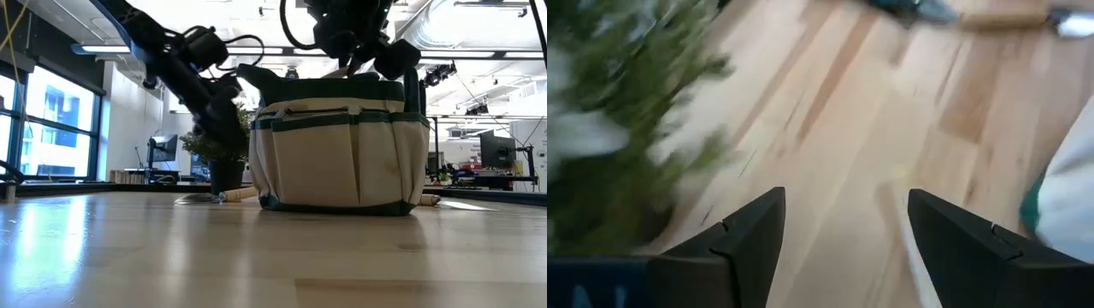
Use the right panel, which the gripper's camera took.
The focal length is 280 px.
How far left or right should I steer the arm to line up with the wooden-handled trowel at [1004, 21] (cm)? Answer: 18.2 cm right
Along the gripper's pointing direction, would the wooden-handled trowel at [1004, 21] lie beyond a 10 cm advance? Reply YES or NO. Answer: YES
